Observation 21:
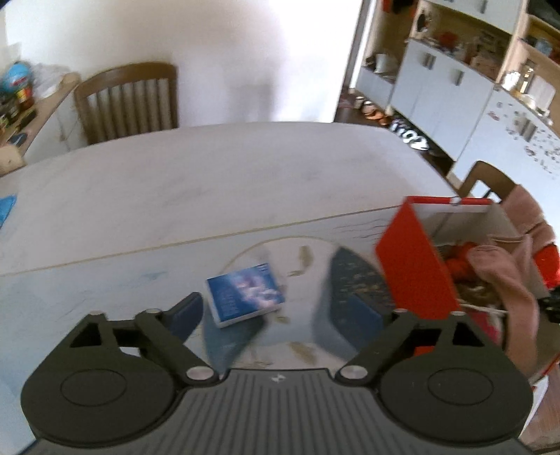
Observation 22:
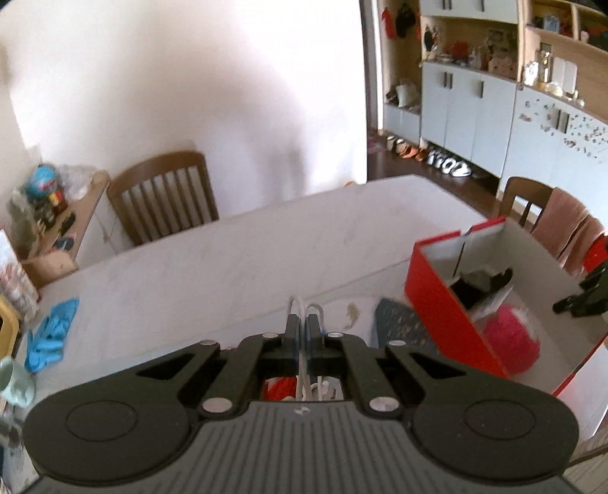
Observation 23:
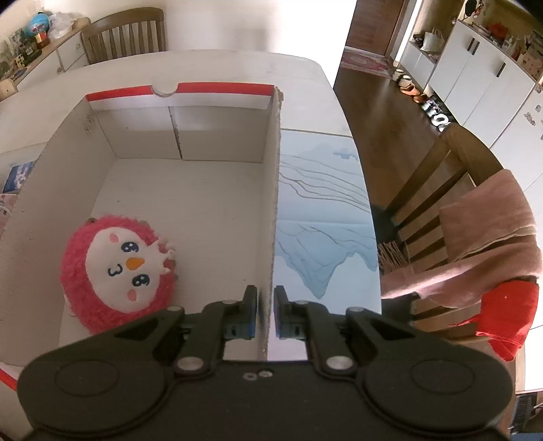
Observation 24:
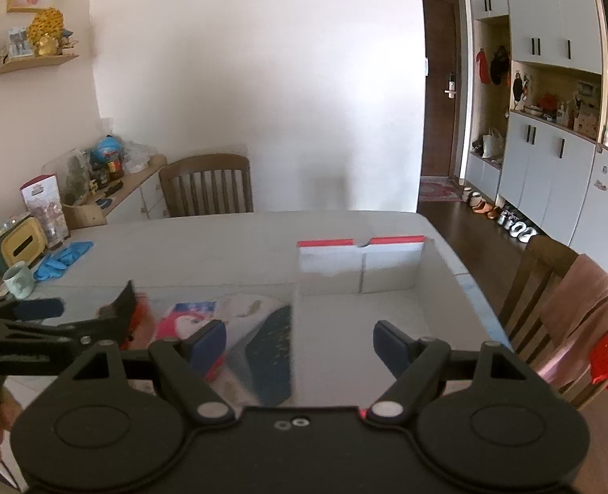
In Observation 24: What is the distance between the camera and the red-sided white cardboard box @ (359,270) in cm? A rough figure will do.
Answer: The red-sided white cardboard box @ (359,270) is at a depth of 47 cm.
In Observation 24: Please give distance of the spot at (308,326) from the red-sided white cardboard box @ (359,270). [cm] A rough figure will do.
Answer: As the crow flies, the spot at (308,326) to the red-sided white cardboard box @ (359,270) is 12 cm.
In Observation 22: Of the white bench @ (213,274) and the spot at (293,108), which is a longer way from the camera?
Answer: Of the white bench @ (213,274) and the spot at (293,108), the more remote from the camera is the spot at (293,108).
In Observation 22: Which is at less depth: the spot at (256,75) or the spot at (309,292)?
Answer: Of the spot at (256,75) and the spot at (309,292), the one in front from the camera's view is the spot at (309,292).
